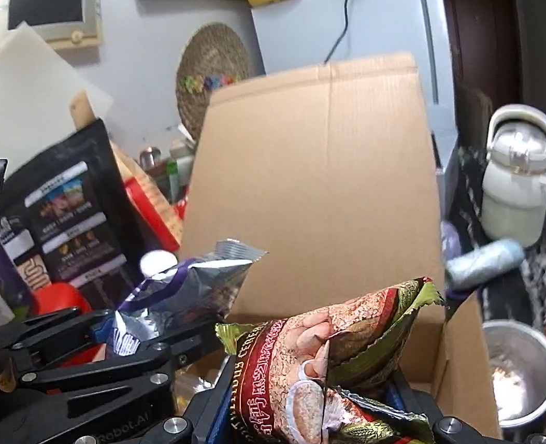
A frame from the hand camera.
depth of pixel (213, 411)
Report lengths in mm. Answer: Roughly 77 millimetres from the viewpoint.
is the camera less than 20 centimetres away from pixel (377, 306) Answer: Yes
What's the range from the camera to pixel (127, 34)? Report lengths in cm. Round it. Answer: 53 centimetres, roughly.
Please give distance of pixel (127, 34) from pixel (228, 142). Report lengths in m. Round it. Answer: About 0.46 metres.
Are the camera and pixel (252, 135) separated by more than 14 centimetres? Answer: Yes
